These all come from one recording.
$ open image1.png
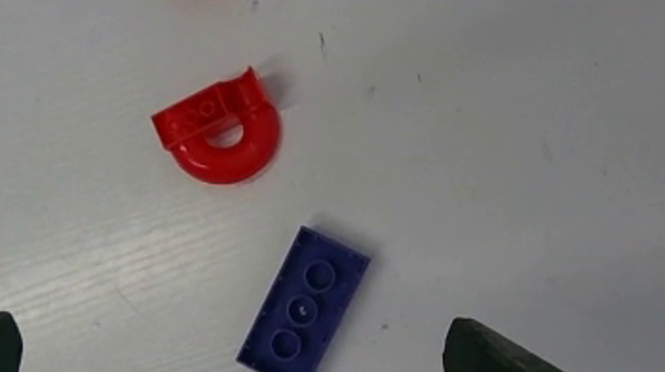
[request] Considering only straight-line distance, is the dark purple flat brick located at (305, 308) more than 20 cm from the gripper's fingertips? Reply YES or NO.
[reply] NO
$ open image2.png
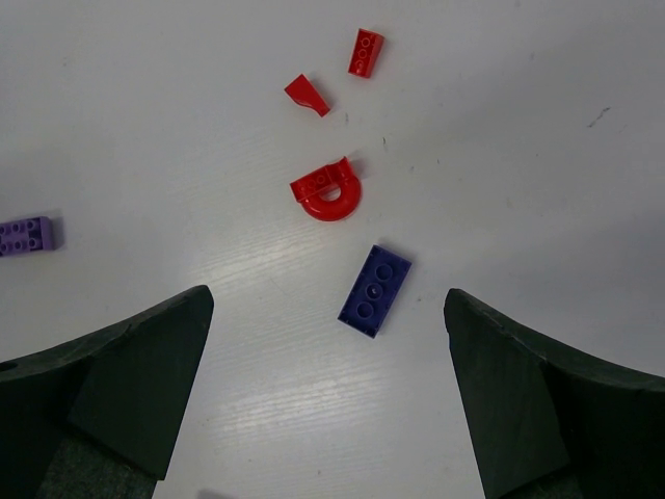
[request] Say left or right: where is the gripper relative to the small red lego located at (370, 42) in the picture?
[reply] left
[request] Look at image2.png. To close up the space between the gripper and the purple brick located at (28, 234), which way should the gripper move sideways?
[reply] left
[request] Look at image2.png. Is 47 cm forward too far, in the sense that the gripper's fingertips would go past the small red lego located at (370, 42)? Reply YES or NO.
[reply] YES
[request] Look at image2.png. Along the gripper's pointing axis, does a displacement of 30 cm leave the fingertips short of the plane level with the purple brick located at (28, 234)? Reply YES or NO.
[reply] NO
